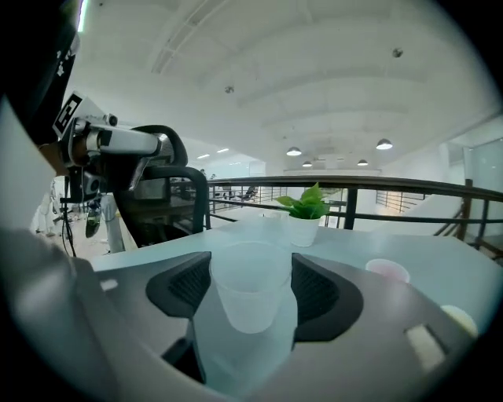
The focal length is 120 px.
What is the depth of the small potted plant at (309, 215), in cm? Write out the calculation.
True span: about 13.9 cm
Endpoints: (288, 223), (329, 208)
Apparent span = sqrt((329 - 288)^2 + (223 - 208)^2) = 44 px
Depth = focal length * true span / apparent span = 120 * 13.9 / 44 = 37.9 cm
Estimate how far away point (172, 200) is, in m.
0.413
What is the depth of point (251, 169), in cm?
660.5
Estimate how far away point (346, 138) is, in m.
4.372
